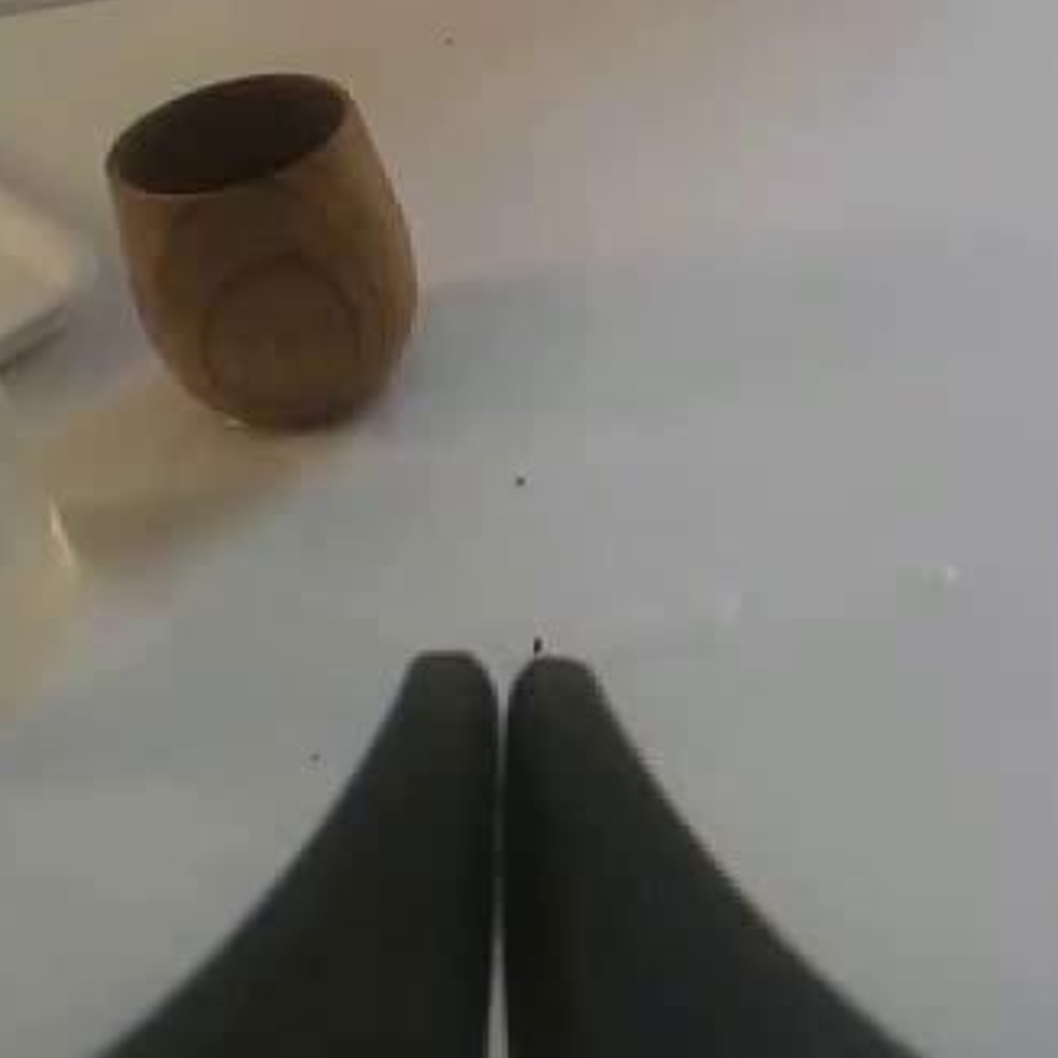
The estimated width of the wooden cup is 7.9cm.
